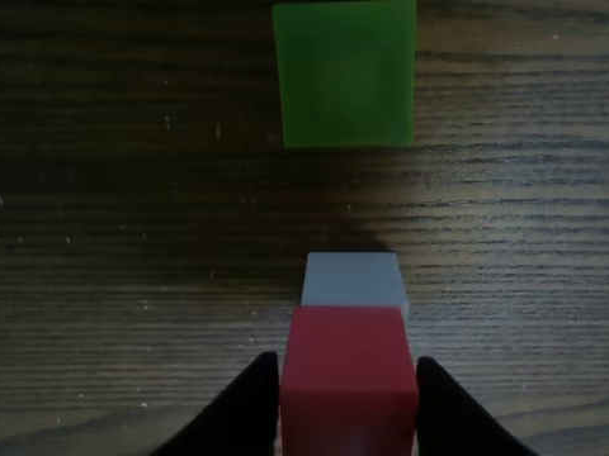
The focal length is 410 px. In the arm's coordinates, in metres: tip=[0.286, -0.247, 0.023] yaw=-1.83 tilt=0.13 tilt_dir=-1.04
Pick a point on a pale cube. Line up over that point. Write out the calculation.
Pale cube: pixel (352, 279)
Spot straight below the gripper: (339, 304)
Gap right in the picture ≈ 0.004 m
Gap up in the picture ≈ 0.017 m
Picture right, in the arm's axes = (cos(yaw), sin(yaw)) = (cos(-1.83), sin(-1.83)) = (-0.256, -0.967)
Picture up, in the arm's axes = (-sin(yaw), cos(yaw)) = (0.967, -0.256)
Move = gap right × picture right + gap up × picture up = 0.004 × (-0.256, -0.967) + 0.017 × (0.967, -0.256) = (0.015, -0.008) m
Goal = tip + move = (0.286, -0.247) + (0.015, -0.008) = (0.301, -0.255) m
Distance to move = √(0.015² + (-0.008)²) = 0.017 m
Lined up already (within 0.02 m)? 0.017 < 0.02, so yes
